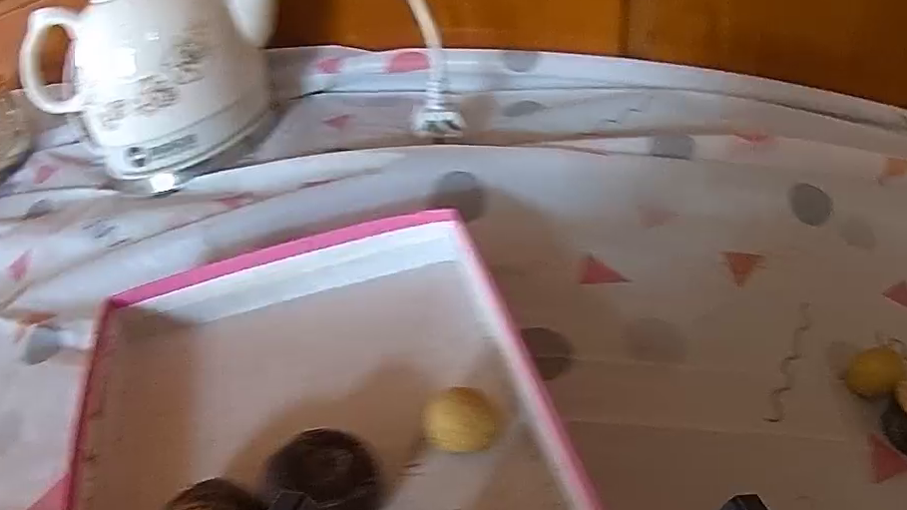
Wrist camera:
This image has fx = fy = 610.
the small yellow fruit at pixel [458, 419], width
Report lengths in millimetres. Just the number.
28
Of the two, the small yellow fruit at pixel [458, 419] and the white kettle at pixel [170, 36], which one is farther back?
white kettle
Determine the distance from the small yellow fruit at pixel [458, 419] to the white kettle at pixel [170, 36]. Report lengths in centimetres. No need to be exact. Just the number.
32
